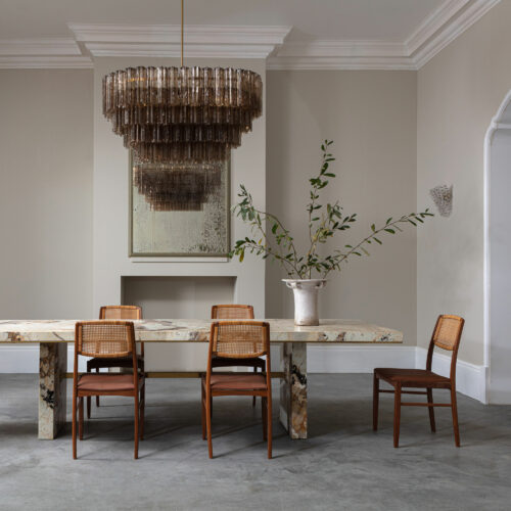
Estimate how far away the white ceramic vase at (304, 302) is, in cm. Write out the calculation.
Endpoints: (304, 278), (304, 326)
Actual span ≈ 31.8 cm
Apparent span = 326 - 278 = 48 px
Focal length ≈ 590 px
Depth = focal length * actual span / apparent span = 590 * 31.8 / 48 = 390.9 cm
